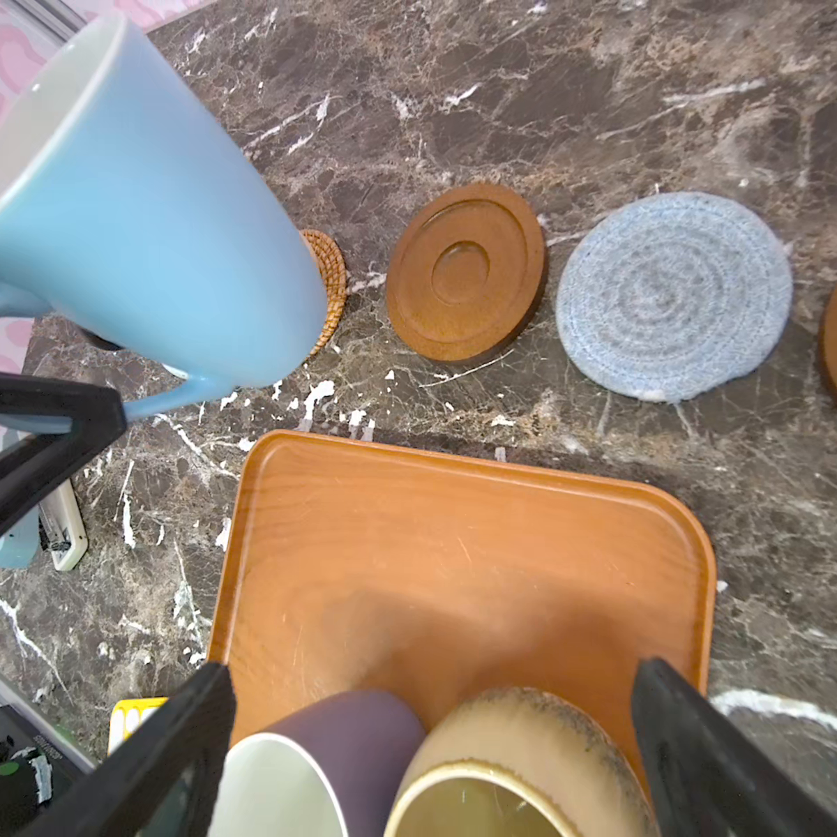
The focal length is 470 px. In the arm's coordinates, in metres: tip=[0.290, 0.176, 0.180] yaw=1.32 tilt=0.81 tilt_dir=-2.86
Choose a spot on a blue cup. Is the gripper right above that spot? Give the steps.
Blue cup: at (126, 217)
Going straight down, the gripper lands at: (583, 591)
Gap right in the image ≈ -0.078 m
Gap up in the image ≈ 0.106 m
Image right, in the arm's axes = (cos(yaw), sin(yaw)) = (cos(1.32), sin(1.32)) = (0.248, 0.969)
Image up, in the arm's axes = (-sin(yaw), cos(yaw)) = (-0.969, 0.248)
Move = gap right × image right + gap up × image up = -0.078 × (0.248, 0.969) + 0.106 × (-0.969, 0.248) = (-0.122, -0.049) m
Target = tip + move = (0.290, 0.176) + (-0.122, -0.049) = (0.168, 0.127) m
Distance to move = √((-0.122)² + (-0.049)²) = 0.131 m
Lined up (within 0.02 m)? 0.131 ≥ 0.02, so no
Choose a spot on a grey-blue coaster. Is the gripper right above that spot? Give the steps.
Grey-blue coaster: at (674, 297)
Going straight down, the gripper lands at: (583, 591)
Gap right in the image ≈ 0.053 m
Gap up in the image ≈ 0.139 m
Image right, in the arm's axes = (cos(yaw), sin(yaw)) = (cos(1.32), sin(1.32)) = (0.248, 0.969)
Image up, in the arm's axes = (-sin(yaw), cos(yaw)) = (-0.969, 0.248)
Move = gap right × image right + gap up × image up = 0.053 × (0.248, 0.969) + 0.139 × (-0.969, 0.248) = (-0.122, 0.086) m
Target = tip + move = (0.290, 0.176) + (-0.122, 0.086) = (0.168, 0.262) m
Distance to move = √((-0.122)² + 0.086²) = 0.149 m
Lined up (within 0.02 m)? 0.149 ≥ 0.02, so no
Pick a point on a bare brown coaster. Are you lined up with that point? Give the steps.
Bare brown coaster: at (464, 271)
Going straight down, the gripper lands at: (583, 591)
Gap right in the image ≈ -0.061 m
Gap up in the image ≈ 0.179 m
Image right, in the arm's axes = (cos(yaw), sin(yaw)) = (cos(1.32), sin(1.32)) = (0.248, 0.969)
Image up, in the arm's axes = (-sin(yaw), cos(yaw)) = (-0.969, 0.248)
Move = gap right × image right + gap up × image up = -0.061 × (0.248, 0.969) + 0.179 × (-0.969, 0.248) = (-0.189, -0.015) m
Target = tip + move = (0.290, 0.176) + (-0.189, -0.015) = (0.101, 0.161) m
Distance to move = √((-0.189)² + (-0.015)²) = 0.190 m
Lined up (within 0.02 m)? 0.190 ≥ 0.02, so no
